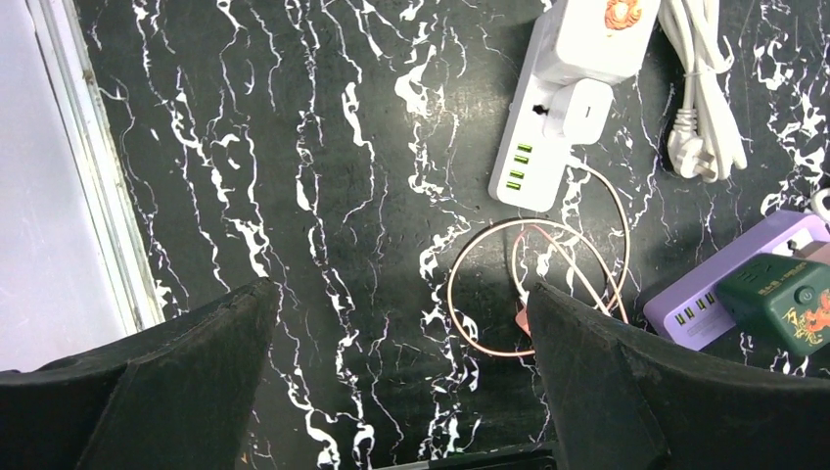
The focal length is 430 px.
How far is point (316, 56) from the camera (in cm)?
34.9
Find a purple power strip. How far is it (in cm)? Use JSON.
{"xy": [690, 318], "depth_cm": 37.2}
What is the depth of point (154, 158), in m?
0.360
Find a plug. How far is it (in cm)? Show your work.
Position in the image: (580, 103)
Opposite edges: (569, 142), (588, 78)
Span in the image = sqrt((588 - 569)^2 + (142 - 78)^2) = 67 px
Physical span: about 4.4 cm
Depth = focal length * physical span / span in the image = 430 * 4.4 / 67 = 28.2 cm
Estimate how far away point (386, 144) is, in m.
0.365
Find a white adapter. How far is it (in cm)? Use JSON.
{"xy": [575, 58], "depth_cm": 27.0}
